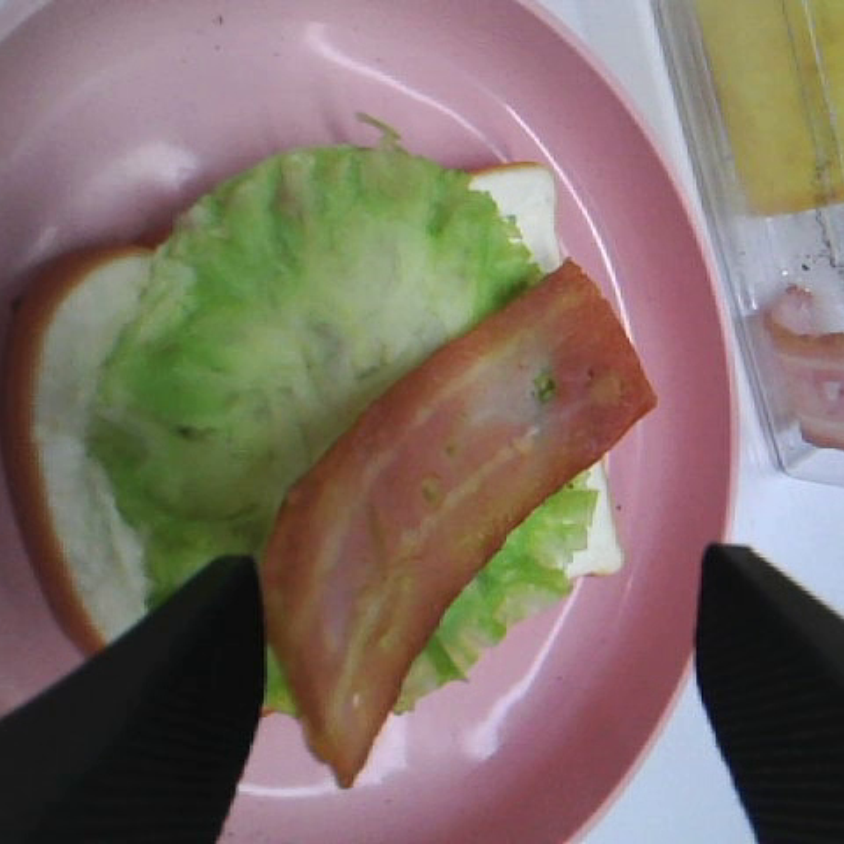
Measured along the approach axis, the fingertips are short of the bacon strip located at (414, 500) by 2.0 inches.
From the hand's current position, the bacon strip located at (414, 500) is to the left.
